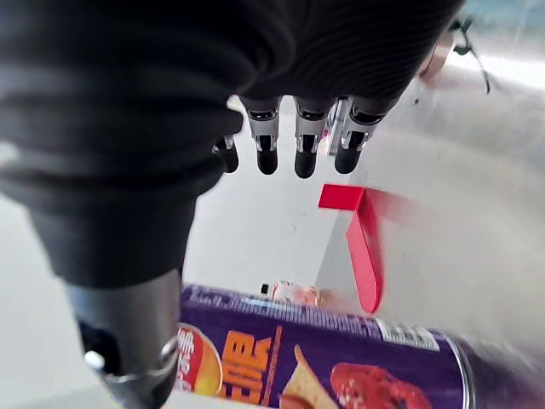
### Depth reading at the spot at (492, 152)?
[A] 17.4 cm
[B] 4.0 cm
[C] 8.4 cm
A

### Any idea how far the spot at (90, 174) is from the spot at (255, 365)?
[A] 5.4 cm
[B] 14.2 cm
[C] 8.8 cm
B

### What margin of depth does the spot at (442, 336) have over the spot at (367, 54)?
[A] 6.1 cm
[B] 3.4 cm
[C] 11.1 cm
C

